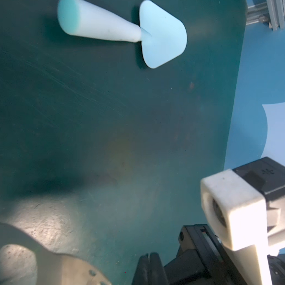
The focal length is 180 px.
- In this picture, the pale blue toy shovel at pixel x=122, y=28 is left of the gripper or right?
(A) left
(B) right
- A
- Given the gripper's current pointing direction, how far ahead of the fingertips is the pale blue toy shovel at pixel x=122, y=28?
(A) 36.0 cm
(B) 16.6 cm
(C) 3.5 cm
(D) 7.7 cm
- B
